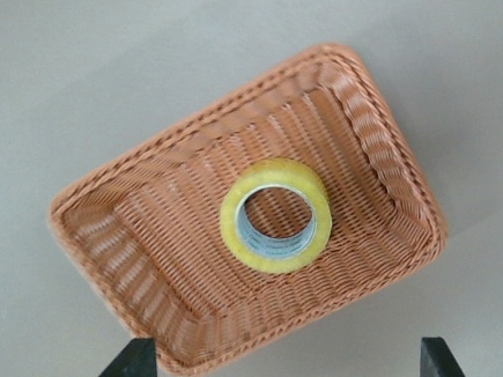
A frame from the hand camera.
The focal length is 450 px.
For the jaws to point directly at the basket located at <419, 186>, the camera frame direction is up.
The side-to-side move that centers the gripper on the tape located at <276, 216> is four centimetres left.
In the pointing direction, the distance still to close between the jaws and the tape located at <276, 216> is thirty-three centimetres.
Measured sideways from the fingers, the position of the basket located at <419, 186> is eleven centimetres right.
